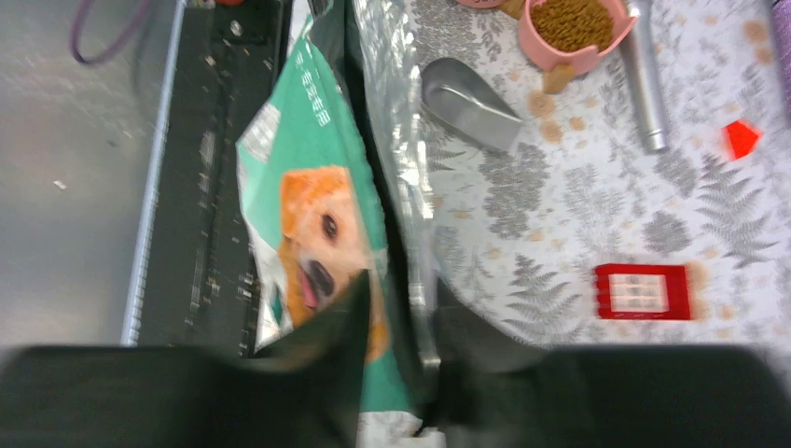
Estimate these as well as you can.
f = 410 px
Operator: What does the metal scoop measure across?
A) 14.0 centimetres
B) 7.2 centimetres
Robot: B
Operator: What's the straight distance from the pink bowl located at (548, 58) over to the metal scoop located at (465, 105)?
A) 11.8 centimetres
B) 18.9 centimetres
C) 48.7 centimetres
D) 30.3 centimetres
Robot: A
Operator: distance from camera to the metal scoop?
A) 27.3 centimetres
B) 51.4 centimetres
Robot: B
Operator: Along its longest axis, how long is the metal scoop?
A) 14.2 centimetres
B) 6.8 centimetres
Robot: A
